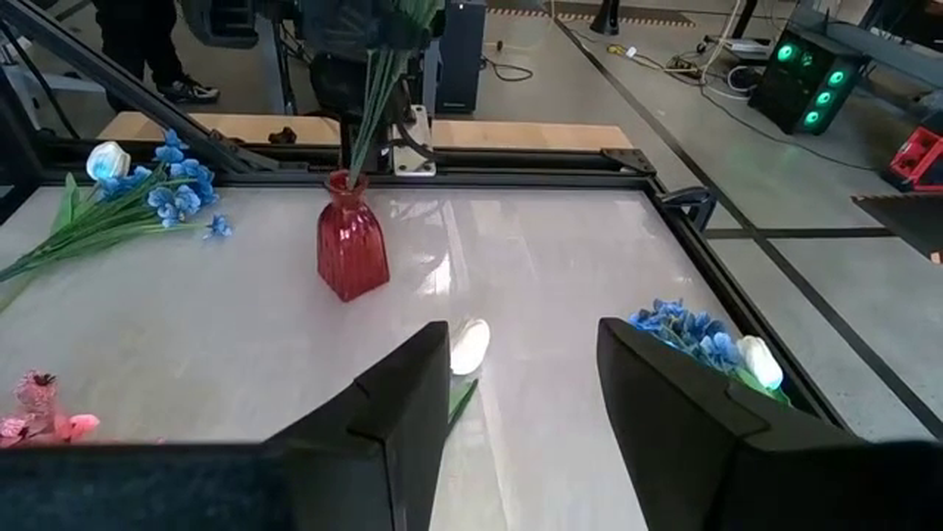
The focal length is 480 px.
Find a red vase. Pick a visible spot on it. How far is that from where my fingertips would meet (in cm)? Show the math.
Where the fingertips would meet: pixel (516, 345), depth ~ 10.9 cm
Red vase: pixel (351, 248), depth ~ 42.7 cm
Ahead = object depth - fingertip depth = 42.7 - 10.9 = 31.8 cm
Right of the fingertips ~ -11.7 cm
Down from the fingertips ~ -3.2 cm
Total distance = sqrt(ahead**2 + right**2 + down**2) = sqrt(31.8**2 + (-11.7)**2 + (-3.2)**2) = 34.0 cm
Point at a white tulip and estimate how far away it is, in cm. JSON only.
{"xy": [109, 161], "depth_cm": 50.1}
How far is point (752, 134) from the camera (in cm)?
292.2
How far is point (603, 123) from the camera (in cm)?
287.6
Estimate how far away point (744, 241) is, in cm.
207.9
